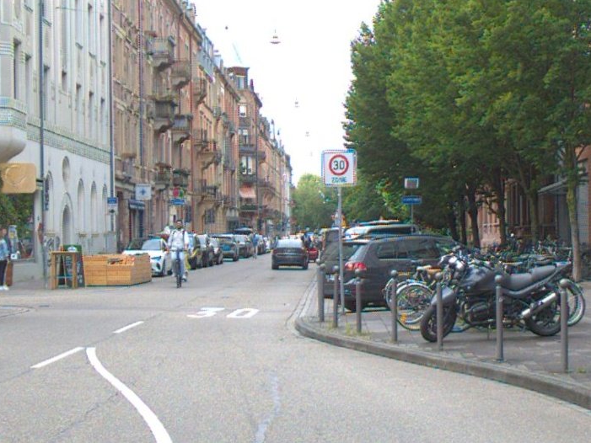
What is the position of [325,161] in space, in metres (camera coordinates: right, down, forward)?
(0.54, -1.06, 25.13)

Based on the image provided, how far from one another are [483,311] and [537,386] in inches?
163

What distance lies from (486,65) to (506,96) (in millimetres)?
1176

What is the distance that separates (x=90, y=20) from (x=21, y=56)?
57.0ft

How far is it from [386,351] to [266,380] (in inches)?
138

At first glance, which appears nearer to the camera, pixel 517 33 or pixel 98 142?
pixel 517 33

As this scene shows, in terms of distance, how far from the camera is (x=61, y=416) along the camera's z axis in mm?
11813

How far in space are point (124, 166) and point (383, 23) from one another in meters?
16.1

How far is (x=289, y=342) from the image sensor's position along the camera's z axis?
2034cm

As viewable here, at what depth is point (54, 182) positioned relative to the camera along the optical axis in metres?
50.8

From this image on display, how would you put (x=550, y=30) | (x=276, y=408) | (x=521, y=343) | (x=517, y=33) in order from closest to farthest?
(x=276, y=408), (x=521, y=343), (x=550, y=30), (x=517, y=33)

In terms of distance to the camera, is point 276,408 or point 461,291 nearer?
point 276,408

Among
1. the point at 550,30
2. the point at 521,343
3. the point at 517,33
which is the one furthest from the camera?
the point at 517,33

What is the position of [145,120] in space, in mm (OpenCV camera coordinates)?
(-8224, -5325, 74665)

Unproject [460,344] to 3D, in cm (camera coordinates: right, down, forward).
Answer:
(220, 155, 1807)

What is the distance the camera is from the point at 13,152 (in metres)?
41.9

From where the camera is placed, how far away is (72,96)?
179 ft

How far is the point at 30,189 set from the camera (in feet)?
137

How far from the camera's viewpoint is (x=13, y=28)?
4145 cm

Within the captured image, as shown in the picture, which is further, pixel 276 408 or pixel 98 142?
pixel 98 142

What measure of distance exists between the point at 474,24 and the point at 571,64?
2.97 m

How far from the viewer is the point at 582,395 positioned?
13.0 m

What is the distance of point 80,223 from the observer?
56.8m
